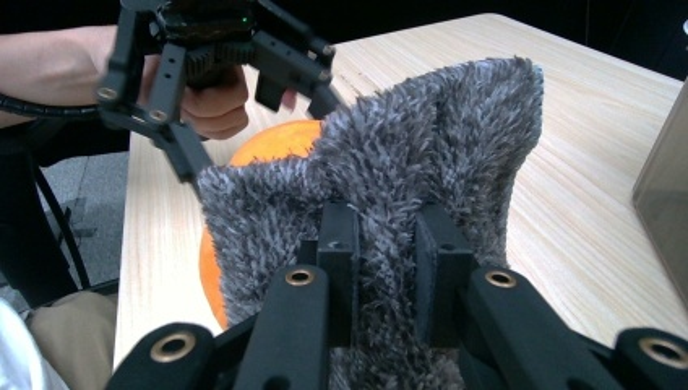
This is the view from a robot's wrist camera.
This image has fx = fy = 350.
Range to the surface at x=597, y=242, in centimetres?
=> Roughly 24.6 cm
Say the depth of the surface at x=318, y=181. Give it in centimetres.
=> Roughly 8.7 cm
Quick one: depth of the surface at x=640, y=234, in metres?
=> Roughly 0.248 m
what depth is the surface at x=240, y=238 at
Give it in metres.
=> Roughly 0.089 m
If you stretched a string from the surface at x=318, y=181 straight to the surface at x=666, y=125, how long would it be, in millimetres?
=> Roughly 275 mm
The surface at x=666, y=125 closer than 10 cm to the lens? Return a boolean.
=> False
